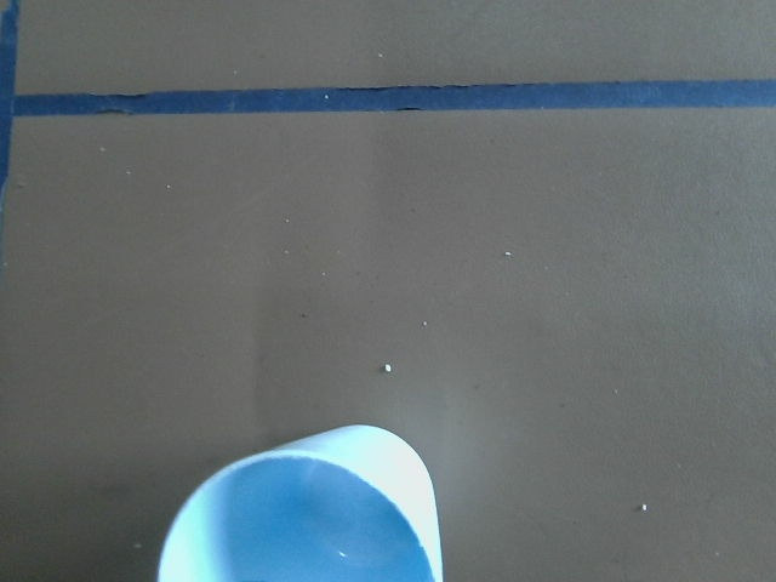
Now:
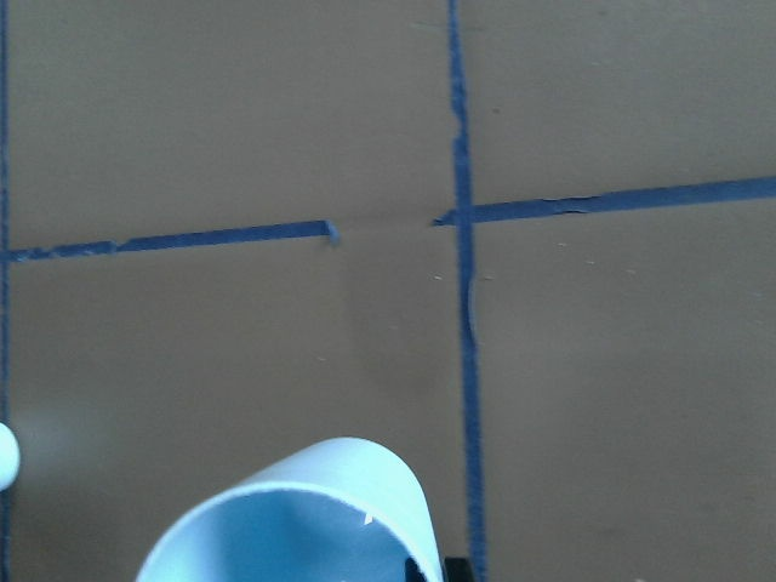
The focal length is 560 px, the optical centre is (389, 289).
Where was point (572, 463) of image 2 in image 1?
[88, 411]
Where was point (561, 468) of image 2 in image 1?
[77, 417]
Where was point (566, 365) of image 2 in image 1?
[93, 294]
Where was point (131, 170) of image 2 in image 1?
out of view
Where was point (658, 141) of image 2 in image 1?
[212, 35]
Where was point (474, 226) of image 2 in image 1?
[14, 120]
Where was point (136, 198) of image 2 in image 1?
out of view
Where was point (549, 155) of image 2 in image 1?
[101, 42]
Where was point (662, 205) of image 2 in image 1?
[208, 111]
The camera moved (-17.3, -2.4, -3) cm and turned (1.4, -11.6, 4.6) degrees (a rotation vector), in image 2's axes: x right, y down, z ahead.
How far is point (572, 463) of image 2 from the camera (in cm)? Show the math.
Match in image 1: (88, 411)
Lens distortion: small
Without the rotation = (88, 411) rotated by (-1.4, 11.6, -4.6) degrees = (230, 433)
Shift in x = 230 - 572 = -342 px
Pixels from centre = 230 - 389 = -159 px
Depth = (focal length * move right - pixels from centre * move ahead) / shift = (560 * (-17.3) - (-159) * (-3)) / (-342) = (-9688 - 477) / (-342) = -10165 / (-342) = 29.7 cm
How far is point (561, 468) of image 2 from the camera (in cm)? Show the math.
Match in image 1: (77, 417)
Lens distortion: small
Without the rotation = (77, 417) rotated by (-1.4, 11.6, -4.6) degrees = (221, 439)
Shift in x = 221 - 561 = -340 px
Pixels from centre = 221 - 389 = -168 px
Depth = (focal length * move right - pixels from centre * move ahead) / shift = (560 * (-17.3) - (-168) * (-3)) / (-340) = (-9688 - 504) / (-340) = -10192 / (-340) = 30.0 cm
